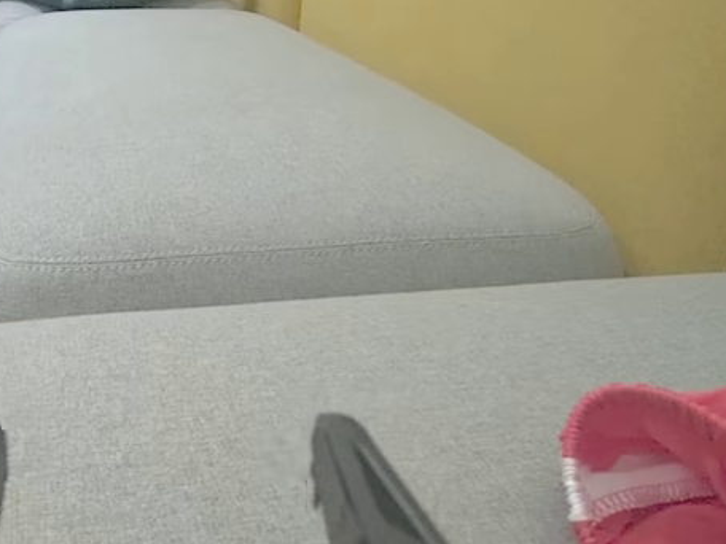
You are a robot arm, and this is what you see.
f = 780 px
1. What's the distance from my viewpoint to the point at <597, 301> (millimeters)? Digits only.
473
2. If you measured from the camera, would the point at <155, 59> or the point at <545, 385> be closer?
point at <545, 385>
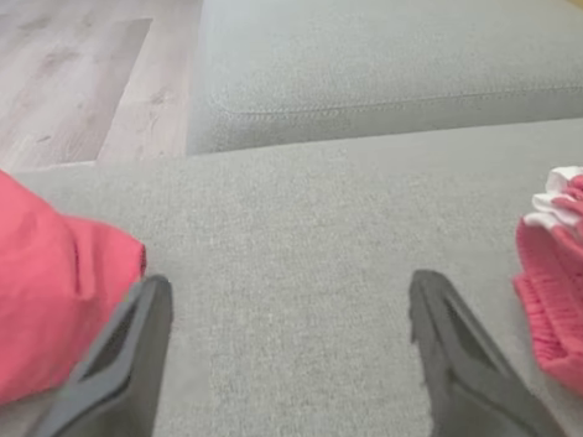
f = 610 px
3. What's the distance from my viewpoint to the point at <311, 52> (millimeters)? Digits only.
707
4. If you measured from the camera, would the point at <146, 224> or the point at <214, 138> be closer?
point at <146, 224>
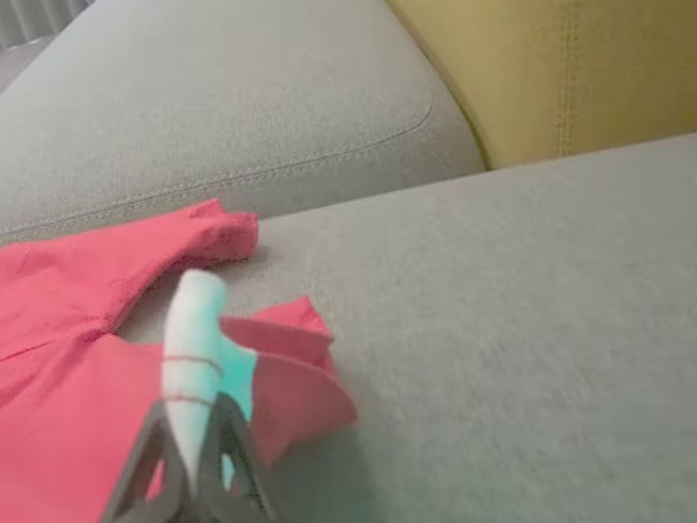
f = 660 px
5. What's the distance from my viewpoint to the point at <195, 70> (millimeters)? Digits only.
668
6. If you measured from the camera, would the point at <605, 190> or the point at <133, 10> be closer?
point at <605, 190>
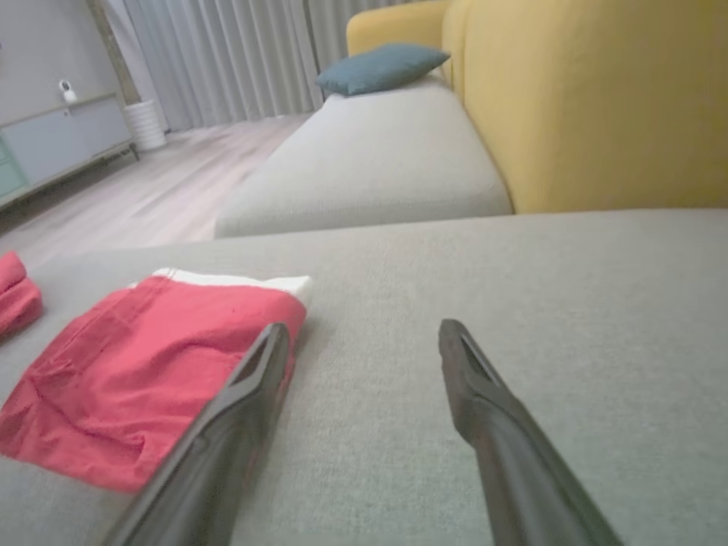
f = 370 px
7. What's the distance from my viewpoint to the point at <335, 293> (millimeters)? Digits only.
350
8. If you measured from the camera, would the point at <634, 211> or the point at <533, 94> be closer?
point at <634, 211>
